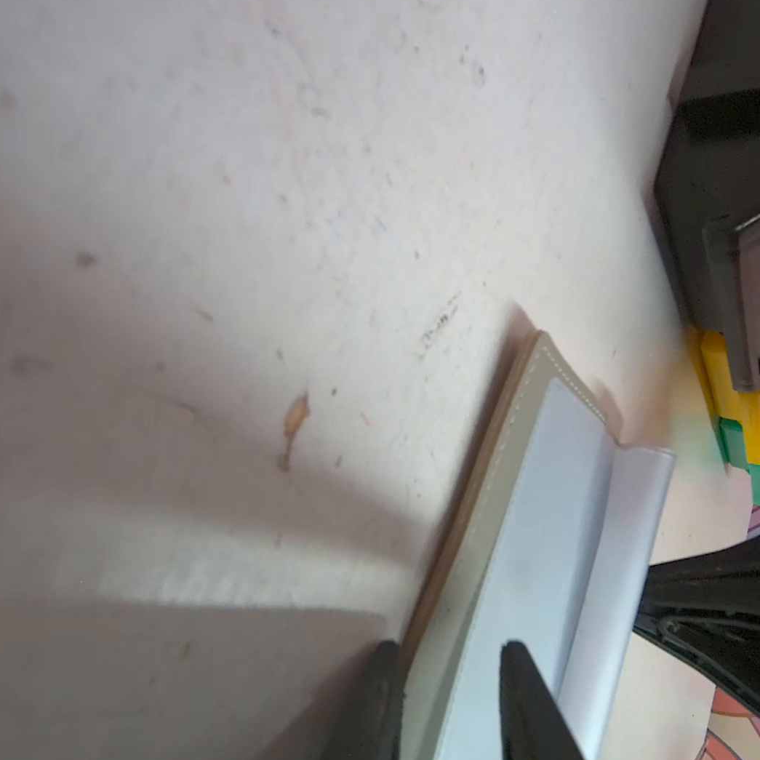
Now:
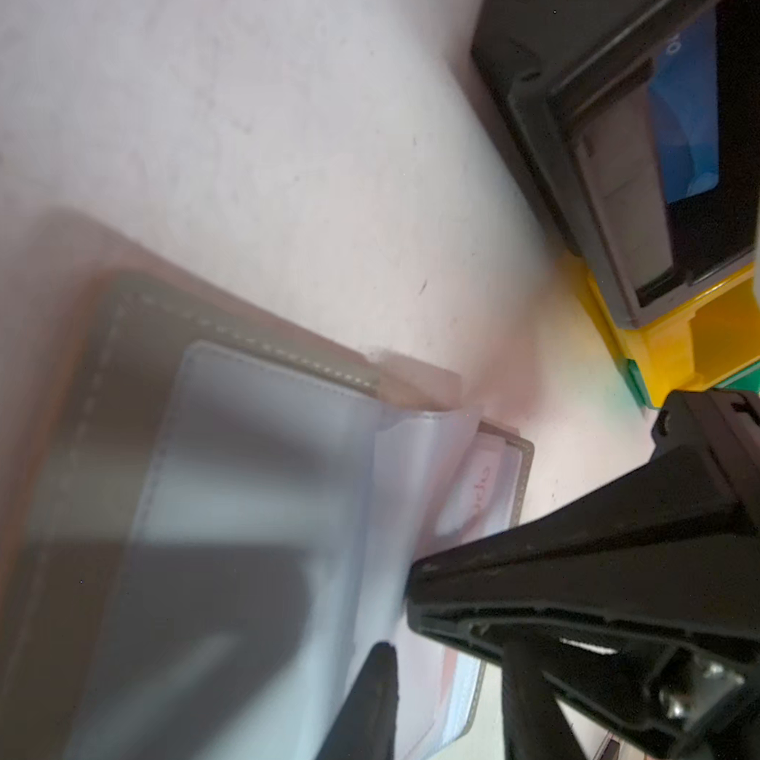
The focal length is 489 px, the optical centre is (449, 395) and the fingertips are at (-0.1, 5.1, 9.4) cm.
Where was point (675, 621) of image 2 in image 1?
out of view
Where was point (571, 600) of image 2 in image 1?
[757, 607]
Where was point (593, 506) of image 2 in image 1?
out of view
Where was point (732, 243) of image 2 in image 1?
out of view
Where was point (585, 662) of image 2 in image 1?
[754, 668]
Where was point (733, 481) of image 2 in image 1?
out of view
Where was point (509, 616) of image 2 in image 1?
[703, 617]
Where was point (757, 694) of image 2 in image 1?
out of view
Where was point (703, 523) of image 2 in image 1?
out of view
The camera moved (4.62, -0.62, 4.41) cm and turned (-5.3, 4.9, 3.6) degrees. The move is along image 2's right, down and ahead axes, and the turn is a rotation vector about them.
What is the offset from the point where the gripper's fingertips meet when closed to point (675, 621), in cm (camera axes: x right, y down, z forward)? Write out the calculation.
In image 1: out of view, so can't triangulate
Estimated depth: about 10.4 cm
Right of the camera: about 4.8 cm
Down from the camera: about 4.5 cm
Offset = (right, down, depth) - fingertips = (4.8, 4.5, 10.4) - (-0.1, 5.1, 9.4) = (4.9, -0.6, 1.0) cm
Would closing now pinch that exact spot? maybe
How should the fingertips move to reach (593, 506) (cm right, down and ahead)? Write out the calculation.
In image 1: out of view, so can't triangulate
Estimated depth: about 13.0 cm
Right of the camera: about 3.8 cm
Down from the camera: about 2.8 cm
Offset = (right, down, depth) - fingertips = (3.8, 2.8, 13.0) - (-0.1, 5.1, 9.4) = (3.9, -2.3, 3.6) cm
Would closing now pinch that exact spot? no
